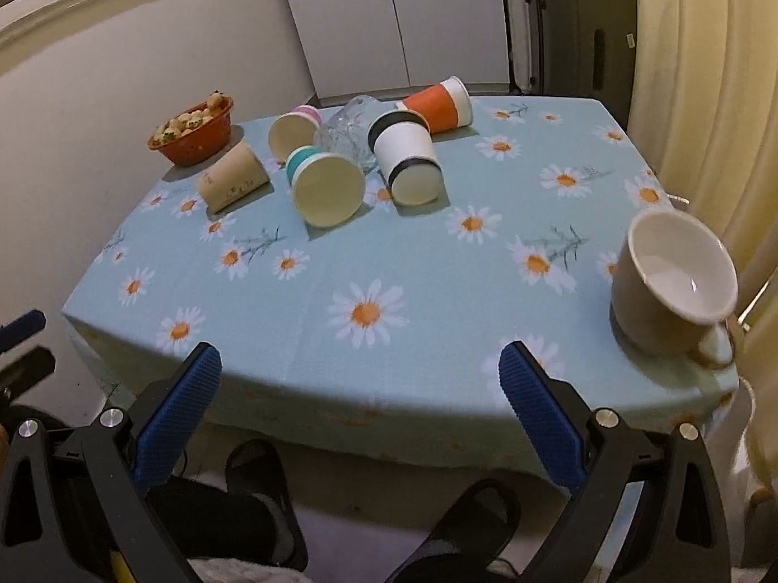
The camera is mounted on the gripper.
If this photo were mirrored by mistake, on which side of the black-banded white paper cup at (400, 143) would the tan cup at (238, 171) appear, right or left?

right

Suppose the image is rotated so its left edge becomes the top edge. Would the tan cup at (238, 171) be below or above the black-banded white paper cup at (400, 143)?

above

